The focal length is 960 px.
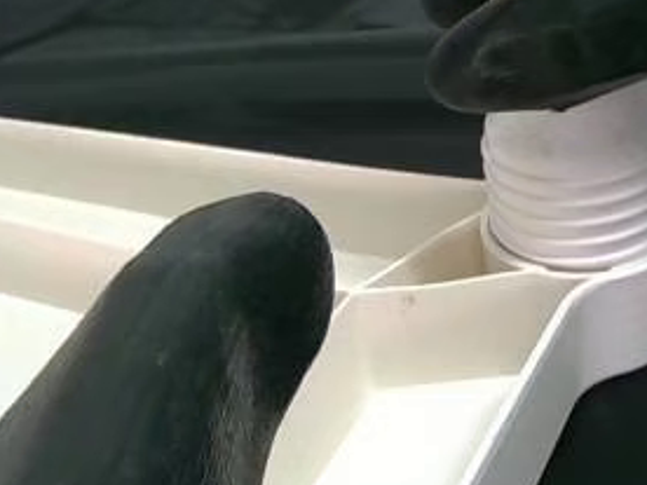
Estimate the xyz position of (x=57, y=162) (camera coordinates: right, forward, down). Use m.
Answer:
(-0.105, 0.393, -0.033)

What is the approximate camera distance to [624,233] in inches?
9.61

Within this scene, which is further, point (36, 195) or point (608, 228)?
point (36, 195)

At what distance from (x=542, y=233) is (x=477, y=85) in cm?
6.1

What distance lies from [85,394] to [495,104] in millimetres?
157

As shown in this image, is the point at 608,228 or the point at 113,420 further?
the point at 608,228

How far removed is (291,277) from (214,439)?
2.6 cm

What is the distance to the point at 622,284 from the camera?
24.7 cm

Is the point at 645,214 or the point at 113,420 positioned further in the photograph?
the point at 645,214

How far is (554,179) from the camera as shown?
0.241 m

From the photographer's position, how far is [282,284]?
0.090m

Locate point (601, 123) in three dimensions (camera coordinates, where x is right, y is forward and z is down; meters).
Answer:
(0.069, 0.230, -0.030)

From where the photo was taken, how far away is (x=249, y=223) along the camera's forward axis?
0.092 m

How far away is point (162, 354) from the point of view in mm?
69

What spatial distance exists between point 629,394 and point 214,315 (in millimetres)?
209

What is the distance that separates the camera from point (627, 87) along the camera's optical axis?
0.731 ft

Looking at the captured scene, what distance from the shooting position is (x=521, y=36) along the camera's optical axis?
194 mm

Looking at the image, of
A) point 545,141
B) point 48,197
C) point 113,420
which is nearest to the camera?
point 113,420

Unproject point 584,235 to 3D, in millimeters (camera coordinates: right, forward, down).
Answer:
(69, 245, -2)

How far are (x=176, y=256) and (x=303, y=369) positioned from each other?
0.023 meters

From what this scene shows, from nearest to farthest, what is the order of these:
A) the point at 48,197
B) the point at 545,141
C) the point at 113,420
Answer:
the point at 113,420
the point at 545,141
the point at 48,197

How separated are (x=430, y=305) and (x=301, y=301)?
6.74 inches

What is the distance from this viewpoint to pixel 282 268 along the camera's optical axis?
9.1 centimetres
